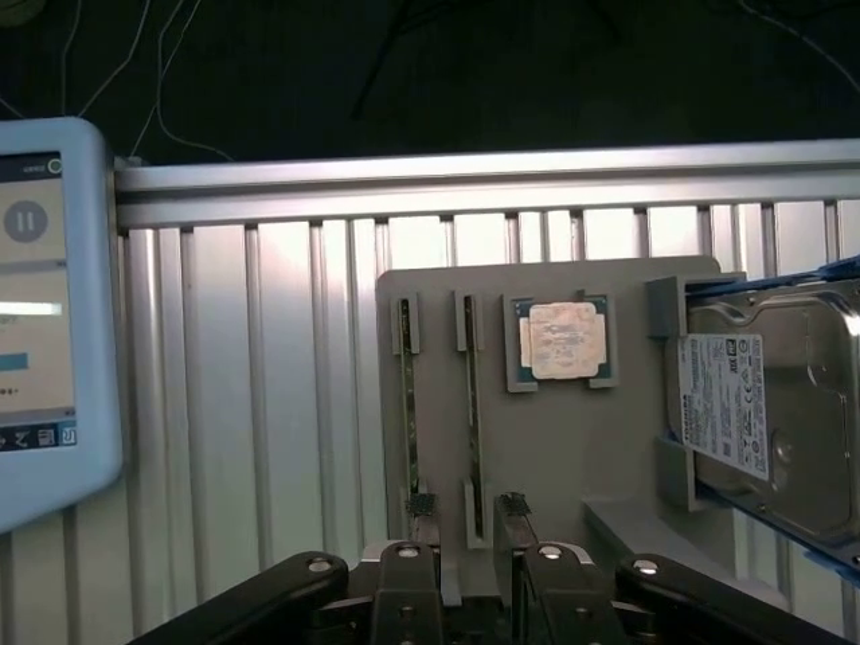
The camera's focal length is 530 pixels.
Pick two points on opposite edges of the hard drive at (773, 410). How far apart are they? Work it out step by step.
Physical size ~ 9.8 cm
Edge pixels: (773, 288), (773, 526)
Size in the image = 526 - 288 = 238 px
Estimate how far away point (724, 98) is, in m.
1.17
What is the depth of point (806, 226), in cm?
32.6
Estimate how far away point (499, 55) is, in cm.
116.5
